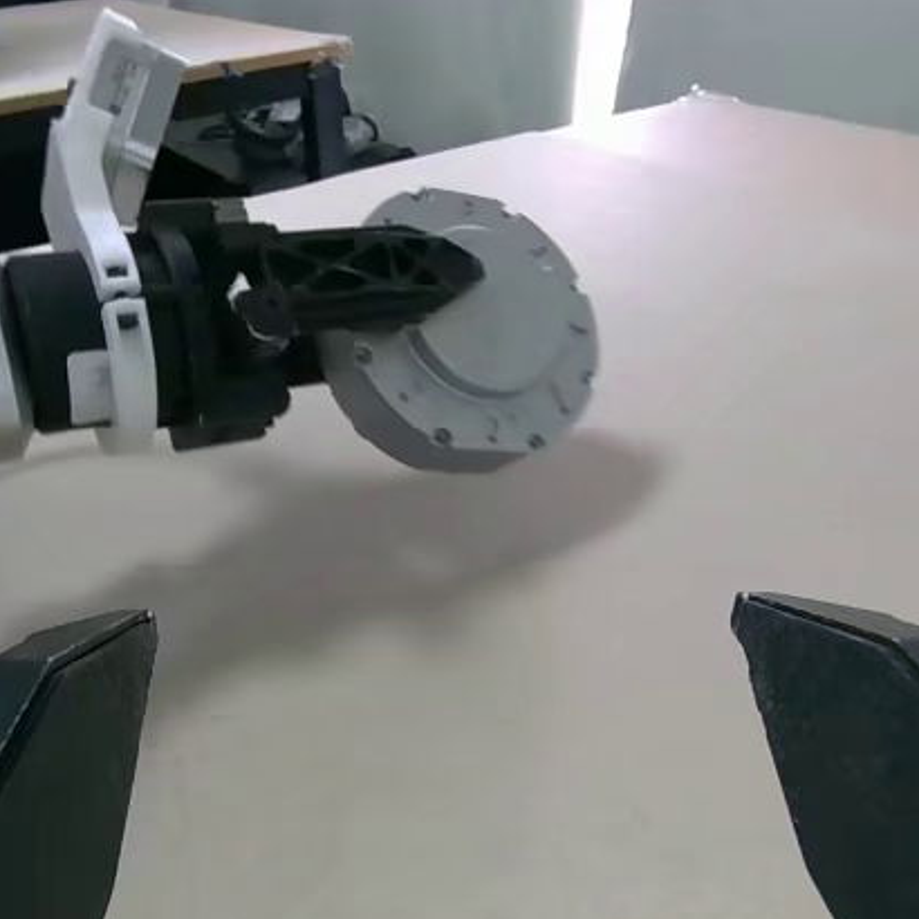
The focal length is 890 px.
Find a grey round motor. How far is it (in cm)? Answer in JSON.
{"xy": [471, 328], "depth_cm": 26.0}
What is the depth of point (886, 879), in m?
0.076
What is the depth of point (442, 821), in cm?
21.4
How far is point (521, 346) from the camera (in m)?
0.268
